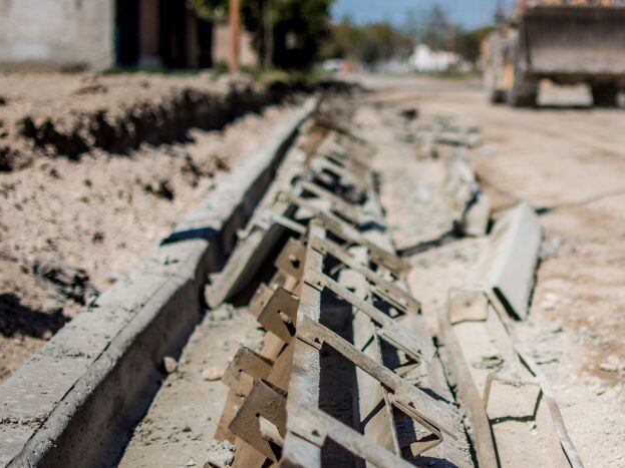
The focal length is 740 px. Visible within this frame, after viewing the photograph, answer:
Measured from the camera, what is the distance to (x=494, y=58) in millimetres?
21477

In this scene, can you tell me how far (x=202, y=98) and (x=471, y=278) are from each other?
710 cm

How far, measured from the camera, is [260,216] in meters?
5.23

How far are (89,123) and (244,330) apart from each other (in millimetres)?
3508

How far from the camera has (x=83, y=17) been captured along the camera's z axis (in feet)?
52.8

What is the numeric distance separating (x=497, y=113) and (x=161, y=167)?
1210 cm

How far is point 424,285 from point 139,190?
2955 millimetres

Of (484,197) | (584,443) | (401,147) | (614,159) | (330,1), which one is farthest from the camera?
(330,1)

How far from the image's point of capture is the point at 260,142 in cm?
1235

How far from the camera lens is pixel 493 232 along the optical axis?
6196 millimetres

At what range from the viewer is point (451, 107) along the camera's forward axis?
21158 mm

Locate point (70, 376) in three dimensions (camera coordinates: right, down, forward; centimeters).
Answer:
(-101, 60, 312)

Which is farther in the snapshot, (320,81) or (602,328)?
(320,81)

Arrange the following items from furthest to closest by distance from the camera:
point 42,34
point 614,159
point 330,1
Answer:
point 330,1 > point 42,34 > point 614,159

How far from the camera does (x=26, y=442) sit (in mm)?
2615

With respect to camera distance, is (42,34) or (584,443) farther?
(42,34)

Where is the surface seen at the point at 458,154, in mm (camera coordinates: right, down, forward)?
(1973, -1068, 9986)

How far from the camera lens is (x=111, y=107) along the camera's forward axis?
26.2 feet

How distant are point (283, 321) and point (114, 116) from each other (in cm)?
505

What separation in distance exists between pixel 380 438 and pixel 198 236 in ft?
9.86

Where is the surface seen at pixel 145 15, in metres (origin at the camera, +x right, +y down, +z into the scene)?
(-4.53, -5.95, 20.24)

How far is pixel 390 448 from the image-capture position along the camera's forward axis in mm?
2555

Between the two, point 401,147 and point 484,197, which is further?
point 401,147
